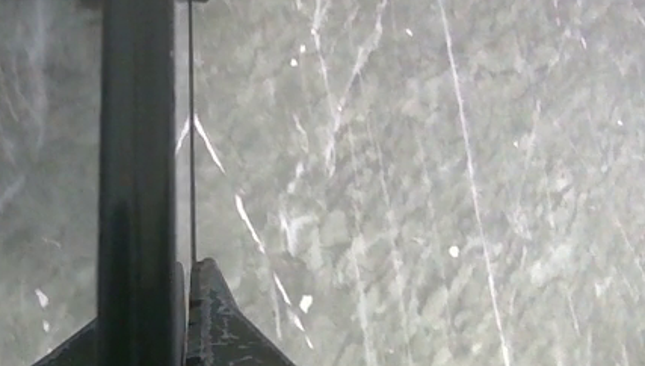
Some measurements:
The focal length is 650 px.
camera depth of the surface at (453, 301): 38.5 centimeters
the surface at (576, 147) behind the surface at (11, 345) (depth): 26.4 centimeters
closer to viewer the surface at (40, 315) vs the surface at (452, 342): the surface at (40, 315)
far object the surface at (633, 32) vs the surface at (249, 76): the surface at (633, 32)
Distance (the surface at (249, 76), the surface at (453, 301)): 17.4 centimeters
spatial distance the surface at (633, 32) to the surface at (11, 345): 53.4 centimeters
